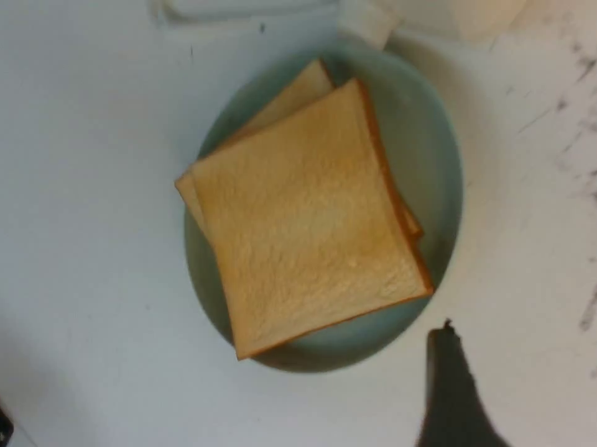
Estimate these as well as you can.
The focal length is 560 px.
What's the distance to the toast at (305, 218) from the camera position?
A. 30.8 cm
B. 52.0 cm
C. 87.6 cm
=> A. 30.8 cm
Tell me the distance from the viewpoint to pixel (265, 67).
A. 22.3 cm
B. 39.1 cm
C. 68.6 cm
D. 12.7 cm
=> B. 39.1 cm
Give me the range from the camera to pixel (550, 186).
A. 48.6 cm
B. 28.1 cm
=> B. 28.1 cm
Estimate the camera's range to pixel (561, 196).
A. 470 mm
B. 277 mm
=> B. 277 mm
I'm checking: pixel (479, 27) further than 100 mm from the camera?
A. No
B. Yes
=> B. Yes
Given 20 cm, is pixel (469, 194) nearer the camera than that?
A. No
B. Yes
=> A. No
